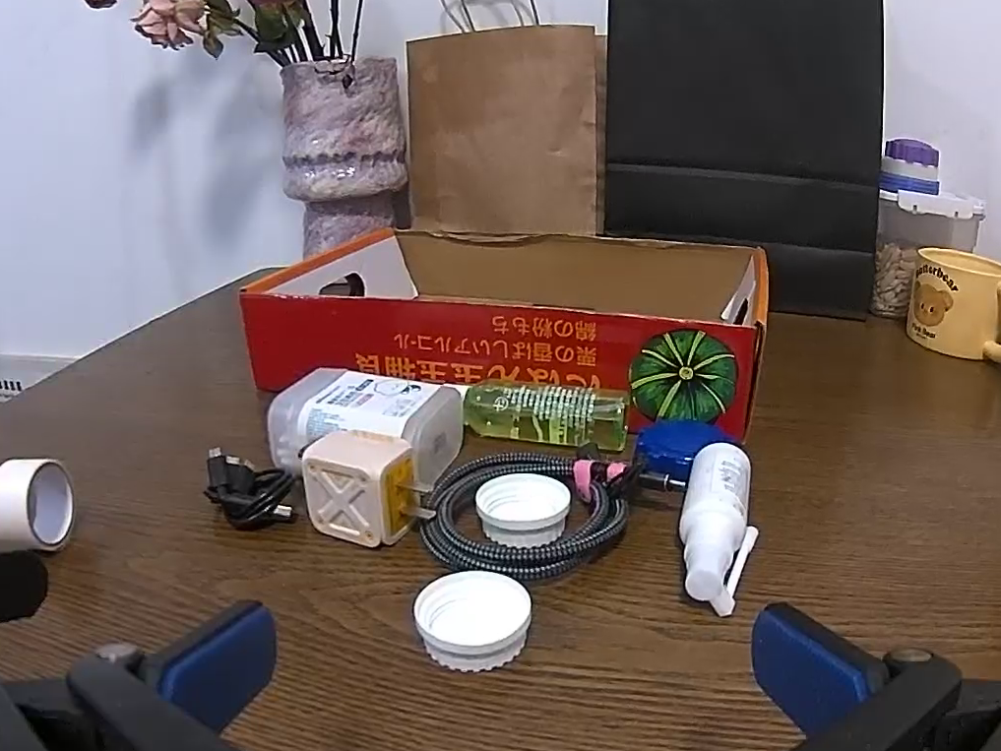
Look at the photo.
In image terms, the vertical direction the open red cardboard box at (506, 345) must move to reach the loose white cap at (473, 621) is down.
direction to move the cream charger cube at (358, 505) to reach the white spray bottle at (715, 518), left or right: right
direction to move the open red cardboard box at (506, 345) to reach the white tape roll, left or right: left
